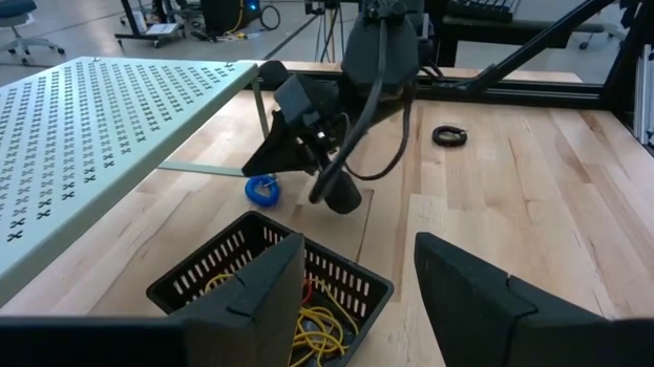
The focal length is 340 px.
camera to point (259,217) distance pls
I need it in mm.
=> 315 millimetres
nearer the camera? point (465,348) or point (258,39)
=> point (465,348)
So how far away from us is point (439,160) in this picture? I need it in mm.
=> 470 millimetres
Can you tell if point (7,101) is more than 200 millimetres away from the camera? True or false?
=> true
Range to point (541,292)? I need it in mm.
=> 67 millimetres
